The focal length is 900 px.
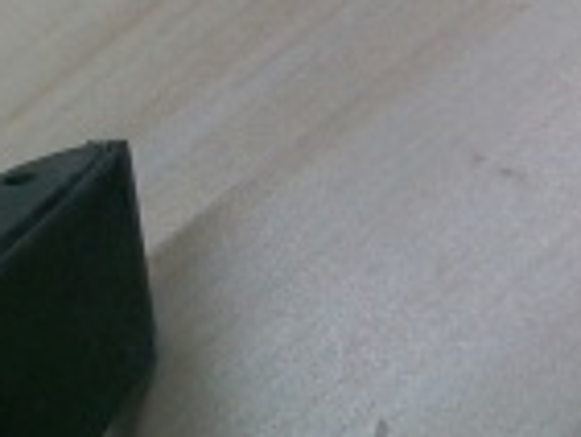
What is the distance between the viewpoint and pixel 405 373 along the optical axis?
3.87 inches

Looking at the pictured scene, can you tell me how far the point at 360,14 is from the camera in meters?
0.115

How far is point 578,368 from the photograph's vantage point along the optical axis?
0.094 meters

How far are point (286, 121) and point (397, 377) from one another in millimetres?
34

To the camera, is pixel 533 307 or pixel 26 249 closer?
pixel 26 249

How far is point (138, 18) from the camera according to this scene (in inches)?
4.77

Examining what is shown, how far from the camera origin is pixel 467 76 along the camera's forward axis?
10.9cm

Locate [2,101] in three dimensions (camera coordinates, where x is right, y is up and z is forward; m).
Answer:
(-0.035, 0.015, 0.120)

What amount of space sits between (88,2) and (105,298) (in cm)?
5.4

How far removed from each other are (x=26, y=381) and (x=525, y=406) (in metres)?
0.049

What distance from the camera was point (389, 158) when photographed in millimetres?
107

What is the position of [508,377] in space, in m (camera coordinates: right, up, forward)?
(0.023, -0.017, 0.096)

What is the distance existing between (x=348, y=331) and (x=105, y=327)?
0.092 ft

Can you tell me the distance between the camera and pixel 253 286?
0.345 feet

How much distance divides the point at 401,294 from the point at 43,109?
0.051 metres

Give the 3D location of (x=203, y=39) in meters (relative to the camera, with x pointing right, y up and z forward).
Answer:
(-0.011, 0.023, 0.118)

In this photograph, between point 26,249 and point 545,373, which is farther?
point 545,373

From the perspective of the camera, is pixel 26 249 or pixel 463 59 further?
pixel 463 59

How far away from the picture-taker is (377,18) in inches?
4.50

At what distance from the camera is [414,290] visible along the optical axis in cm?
10.1

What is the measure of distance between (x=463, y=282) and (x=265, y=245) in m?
0.023
